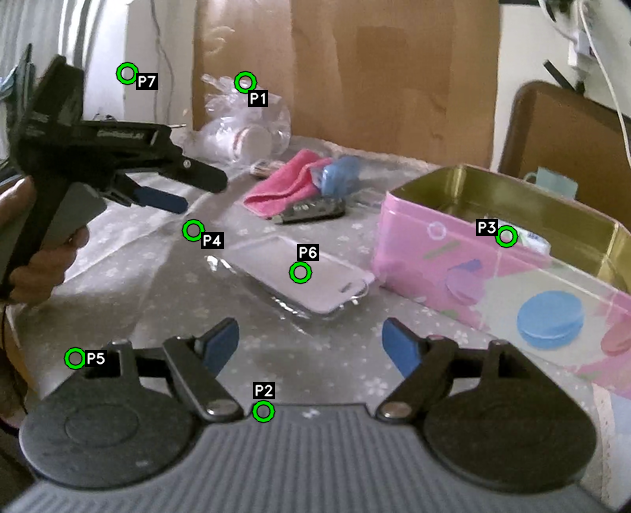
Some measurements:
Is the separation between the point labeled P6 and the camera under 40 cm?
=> Yes.
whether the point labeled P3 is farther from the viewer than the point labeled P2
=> Yes.
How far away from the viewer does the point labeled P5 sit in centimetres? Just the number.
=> 13.3
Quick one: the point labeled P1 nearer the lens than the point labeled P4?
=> No.
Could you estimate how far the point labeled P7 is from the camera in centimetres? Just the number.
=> 59.7
